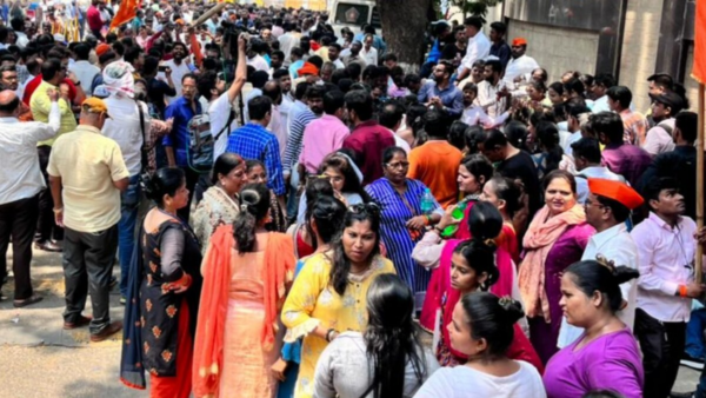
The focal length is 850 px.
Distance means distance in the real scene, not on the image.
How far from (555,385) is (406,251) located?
248cm

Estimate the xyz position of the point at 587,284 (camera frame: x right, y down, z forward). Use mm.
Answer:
(938, 341, 3416)

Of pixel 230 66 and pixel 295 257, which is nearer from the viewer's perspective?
pixel 295 257

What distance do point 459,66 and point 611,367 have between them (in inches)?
453

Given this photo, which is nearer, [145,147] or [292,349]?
[292,349]

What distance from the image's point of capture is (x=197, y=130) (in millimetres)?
7805

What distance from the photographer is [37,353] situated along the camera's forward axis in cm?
635

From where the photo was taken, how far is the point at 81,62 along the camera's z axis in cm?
1074

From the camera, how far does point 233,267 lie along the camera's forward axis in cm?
448

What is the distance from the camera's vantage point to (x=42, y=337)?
6.64 m

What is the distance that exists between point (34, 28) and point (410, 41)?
9.05 metres

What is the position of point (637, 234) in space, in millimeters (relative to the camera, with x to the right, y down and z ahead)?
(1650, 208, 4965)

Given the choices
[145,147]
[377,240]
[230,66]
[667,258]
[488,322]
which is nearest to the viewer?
[488,322]

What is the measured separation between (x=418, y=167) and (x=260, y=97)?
151 cm

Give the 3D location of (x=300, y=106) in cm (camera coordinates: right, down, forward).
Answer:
(-52, -91, 845)

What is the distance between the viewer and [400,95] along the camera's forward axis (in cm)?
1061

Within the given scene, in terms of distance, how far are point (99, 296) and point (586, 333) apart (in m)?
4.24

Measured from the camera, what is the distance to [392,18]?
53.9 ft

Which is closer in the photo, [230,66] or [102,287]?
[102,287]

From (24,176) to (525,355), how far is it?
484cm

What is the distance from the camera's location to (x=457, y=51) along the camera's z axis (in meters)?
15.6

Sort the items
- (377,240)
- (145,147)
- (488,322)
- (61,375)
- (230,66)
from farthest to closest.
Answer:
(230,66), (145,147), (61,375), (377,240), (488,322)

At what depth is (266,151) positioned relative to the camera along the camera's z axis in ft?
22.6
